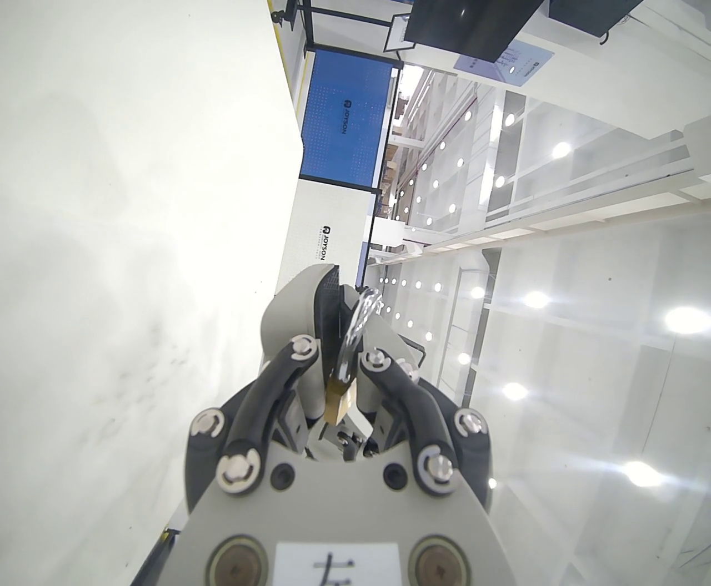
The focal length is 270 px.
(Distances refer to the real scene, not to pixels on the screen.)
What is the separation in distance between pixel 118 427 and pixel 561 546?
22.347 feet

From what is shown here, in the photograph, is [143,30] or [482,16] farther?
[482,16]

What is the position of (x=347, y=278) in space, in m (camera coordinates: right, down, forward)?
(0.032, -0.189, 3.281)

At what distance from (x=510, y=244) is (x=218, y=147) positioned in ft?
23.219

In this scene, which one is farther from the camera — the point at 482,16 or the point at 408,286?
the point at 408,286

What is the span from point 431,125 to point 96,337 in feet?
29.730

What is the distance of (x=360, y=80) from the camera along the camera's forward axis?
299.9cm

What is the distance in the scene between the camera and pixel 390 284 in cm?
898.3

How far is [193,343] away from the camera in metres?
0.268

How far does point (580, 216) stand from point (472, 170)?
2.698m

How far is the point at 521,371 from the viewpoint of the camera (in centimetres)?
535.7

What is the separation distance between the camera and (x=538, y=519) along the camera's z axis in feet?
14.567

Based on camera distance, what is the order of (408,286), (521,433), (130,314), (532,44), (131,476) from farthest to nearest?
(408,286) → (521,433) → (532,44) → (131,476) → (130,314)

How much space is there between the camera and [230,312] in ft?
1.189

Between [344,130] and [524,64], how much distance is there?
1968 millimetres

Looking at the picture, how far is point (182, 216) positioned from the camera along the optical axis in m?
0.206

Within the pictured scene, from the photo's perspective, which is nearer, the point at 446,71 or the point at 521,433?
the point at 446,71

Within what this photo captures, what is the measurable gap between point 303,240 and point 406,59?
2.314m

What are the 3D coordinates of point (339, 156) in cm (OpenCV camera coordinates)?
(-7.0, -162.9, 313.0)

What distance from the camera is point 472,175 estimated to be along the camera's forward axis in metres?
6.167

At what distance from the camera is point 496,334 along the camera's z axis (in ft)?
19.832

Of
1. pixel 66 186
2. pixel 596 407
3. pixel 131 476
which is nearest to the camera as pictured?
pixel 66 186

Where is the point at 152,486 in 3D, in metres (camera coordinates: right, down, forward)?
(-0.186, 0.187, 0.241)
